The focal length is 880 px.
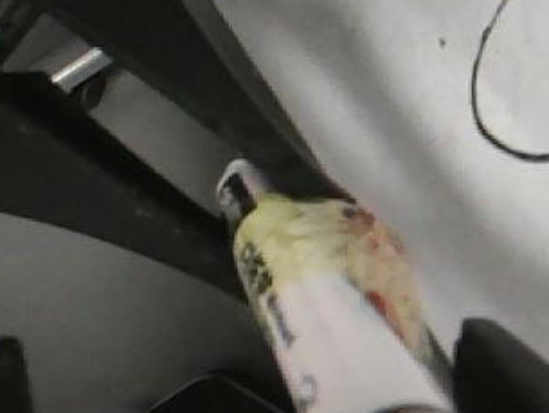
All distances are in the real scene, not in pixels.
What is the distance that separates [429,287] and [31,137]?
6.62 inches

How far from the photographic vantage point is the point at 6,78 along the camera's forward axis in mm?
153

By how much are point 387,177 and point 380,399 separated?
0.679 feet

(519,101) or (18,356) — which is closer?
(18,356)

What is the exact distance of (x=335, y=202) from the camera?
0.14m

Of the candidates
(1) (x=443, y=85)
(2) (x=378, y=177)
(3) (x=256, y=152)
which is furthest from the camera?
(2) (x=378, y=177)

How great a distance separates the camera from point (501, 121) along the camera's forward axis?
0.810 ft

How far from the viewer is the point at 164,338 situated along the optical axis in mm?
1293

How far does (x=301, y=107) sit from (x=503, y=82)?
0.308 feet

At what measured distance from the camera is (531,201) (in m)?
0.24

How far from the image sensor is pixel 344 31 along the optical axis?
0.29 m

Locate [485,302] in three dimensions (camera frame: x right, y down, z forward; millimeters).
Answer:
(62, 28, 267)

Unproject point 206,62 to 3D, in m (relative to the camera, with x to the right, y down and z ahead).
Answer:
(-0.012, -0.025, 0.153)

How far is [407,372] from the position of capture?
3.67 inches

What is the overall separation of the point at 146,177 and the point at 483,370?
0.08 m

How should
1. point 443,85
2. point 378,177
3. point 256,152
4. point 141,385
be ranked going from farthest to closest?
point 141,385 > point 378,177 > point 443,85 > point 256,152

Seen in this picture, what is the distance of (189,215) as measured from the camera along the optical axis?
0.16m

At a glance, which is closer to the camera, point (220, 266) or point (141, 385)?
point (220, 266)

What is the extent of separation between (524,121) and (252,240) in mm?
124

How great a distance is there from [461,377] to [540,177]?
13.9 cm

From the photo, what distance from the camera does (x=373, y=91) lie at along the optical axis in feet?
0.94

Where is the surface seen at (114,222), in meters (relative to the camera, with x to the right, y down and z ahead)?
(-0.029, 0.003, 0.157)
